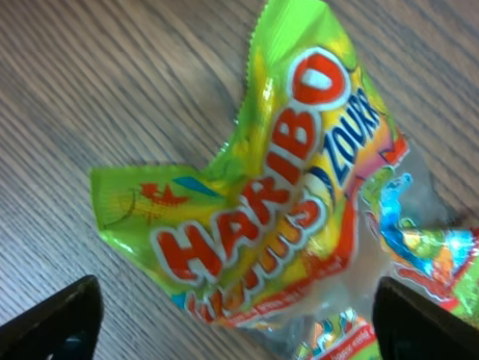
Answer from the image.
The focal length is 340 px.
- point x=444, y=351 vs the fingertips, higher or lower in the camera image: lower
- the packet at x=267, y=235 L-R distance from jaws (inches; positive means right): +0.4
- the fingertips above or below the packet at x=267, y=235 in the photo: below
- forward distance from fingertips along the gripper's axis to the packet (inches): 1.0
